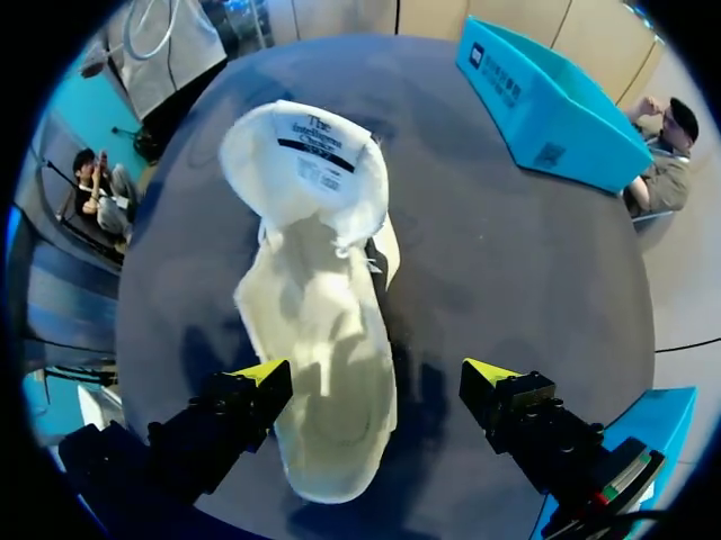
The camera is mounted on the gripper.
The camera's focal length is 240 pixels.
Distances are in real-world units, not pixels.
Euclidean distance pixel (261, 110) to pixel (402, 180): 21.5 cm.
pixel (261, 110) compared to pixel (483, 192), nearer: Pixel (261, 110).
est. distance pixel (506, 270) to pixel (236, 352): 29.6 cm.
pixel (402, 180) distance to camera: 25.7 cm.
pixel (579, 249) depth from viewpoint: 24.0 cm.
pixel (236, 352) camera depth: 20.2 cm.
